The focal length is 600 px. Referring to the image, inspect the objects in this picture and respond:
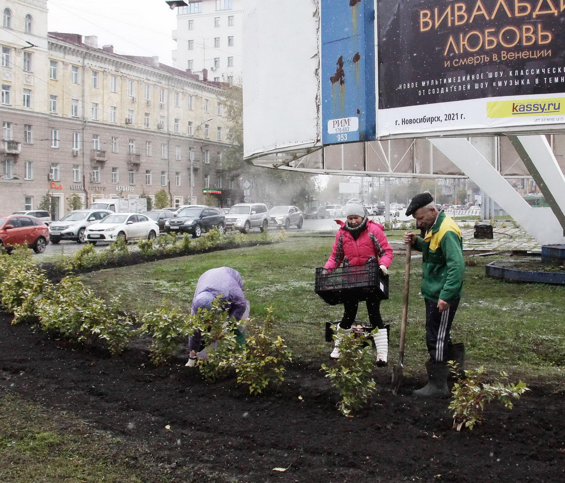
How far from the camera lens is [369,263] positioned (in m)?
5.36

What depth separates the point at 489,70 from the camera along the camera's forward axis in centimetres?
712

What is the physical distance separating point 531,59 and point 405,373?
4072 mm

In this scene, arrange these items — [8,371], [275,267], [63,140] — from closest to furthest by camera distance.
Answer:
[8,371] < [275,267] < [63,140]

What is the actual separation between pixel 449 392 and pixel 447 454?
1.12 meters

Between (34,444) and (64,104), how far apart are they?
1885 inches

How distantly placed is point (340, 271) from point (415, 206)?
1131 millimetres

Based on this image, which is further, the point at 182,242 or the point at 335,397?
the point at 182,242

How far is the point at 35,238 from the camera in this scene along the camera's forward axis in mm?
21516

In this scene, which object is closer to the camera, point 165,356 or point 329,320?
point 165,356

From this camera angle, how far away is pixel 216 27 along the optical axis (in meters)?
78.1

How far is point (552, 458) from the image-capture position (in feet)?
11.8

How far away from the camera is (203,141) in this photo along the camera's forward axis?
209 ft

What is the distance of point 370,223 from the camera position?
5.85 meters

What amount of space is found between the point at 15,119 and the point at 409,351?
44.2m

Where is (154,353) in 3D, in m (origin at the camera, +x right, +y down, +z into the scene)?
(-1.23, 1.08, 5.76)

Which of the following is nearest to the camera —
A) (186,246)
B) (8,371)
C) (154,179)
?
(8,371)

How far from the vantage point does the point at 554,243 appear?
14.3 metres

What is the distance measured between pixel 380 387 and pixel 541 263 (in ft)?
27.1

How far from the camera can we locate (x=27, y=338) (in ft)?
22.7

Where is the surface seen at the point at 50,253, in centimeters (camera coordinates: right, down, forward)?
(-804, 43, 2072)

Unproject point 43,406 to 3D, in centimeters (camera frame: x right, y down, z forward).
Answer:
(-190, 131, 474)

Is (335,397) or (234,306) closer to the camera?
(335,397)
